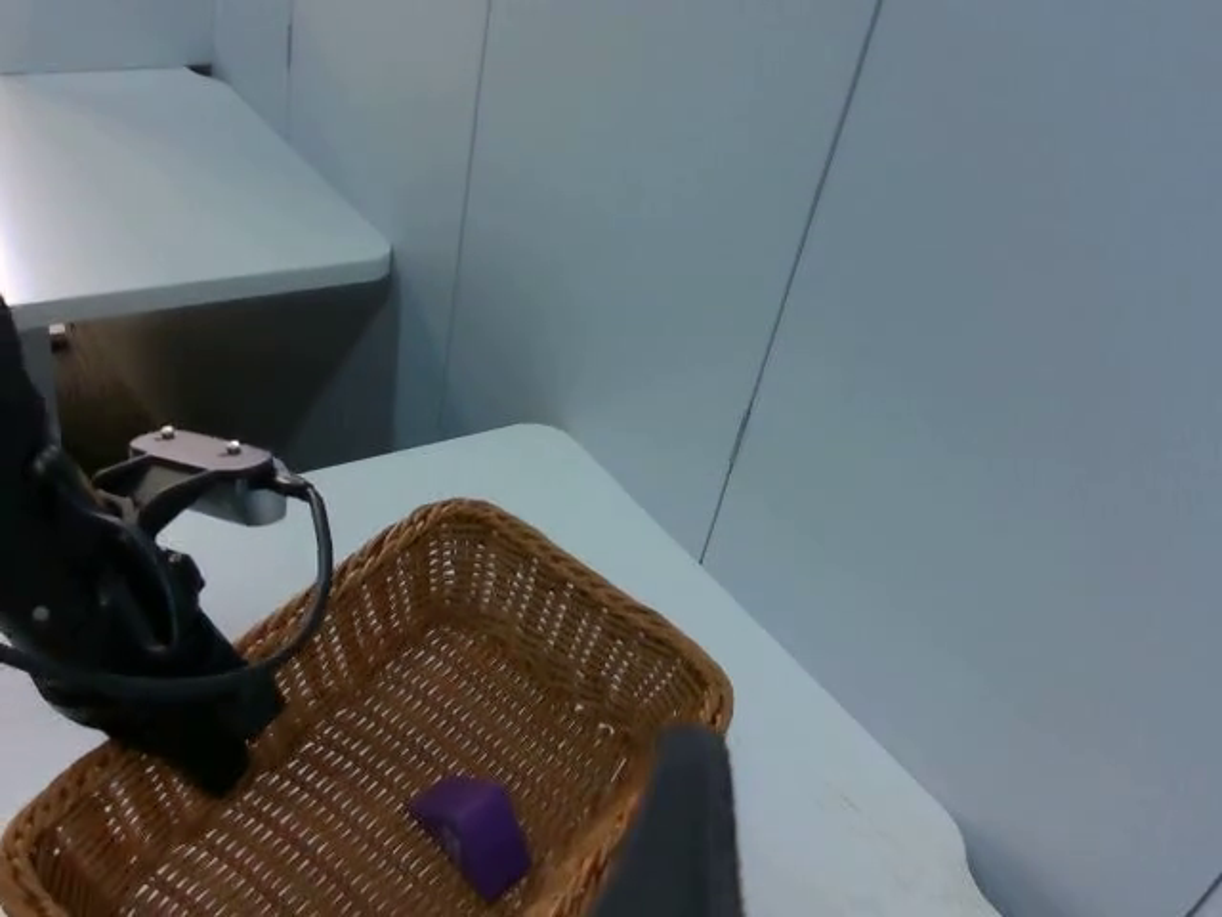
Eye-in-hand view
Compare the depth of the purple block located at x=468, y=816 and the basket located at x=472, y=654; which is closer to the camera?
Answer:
The purple block
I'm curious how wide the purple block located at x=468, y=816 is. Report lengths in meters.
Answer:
0.043 m
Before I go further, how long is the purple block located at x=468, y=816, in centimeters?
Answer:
6.7 cm
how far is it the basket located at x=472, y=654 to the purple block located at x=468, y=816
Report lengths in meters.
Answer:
0.152 m
